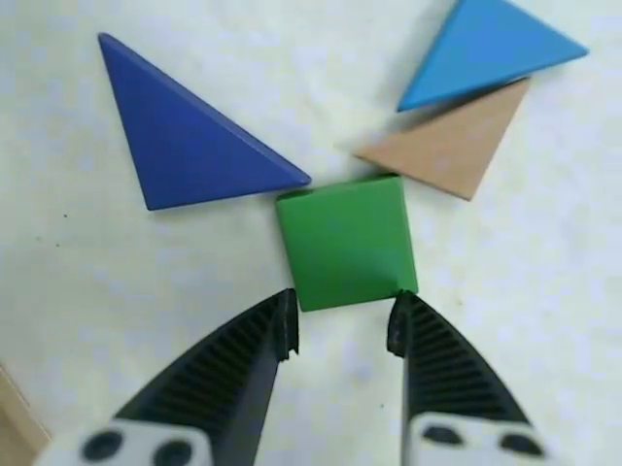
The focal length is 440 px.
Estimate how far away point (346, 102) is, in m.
0.119
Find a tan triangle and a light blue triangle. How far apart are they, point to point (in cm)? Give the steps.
Tan triangle: pixel (453, 141), depth ≈ 11.2 cm
Light blue triangle: pixel (486, 49), depth ≈ 10.4 cm
Offset across the image ≈ 2.1 cm
Depth offset = 11.2 − 10.4 = 0.8 cm
Straight-line distance = √(offset across the image² + depth offset²) = √(2.1² + 0.8²) = 2.2 cm
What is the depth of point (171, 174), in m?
0.121
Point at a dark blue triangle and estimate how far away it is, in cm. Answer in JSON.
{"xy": [186, 141], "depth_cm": 11.7}
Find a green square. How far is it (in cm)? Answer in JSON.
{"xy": [344, 243], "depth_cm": 12.3}
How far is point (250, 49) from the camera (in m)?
0.117
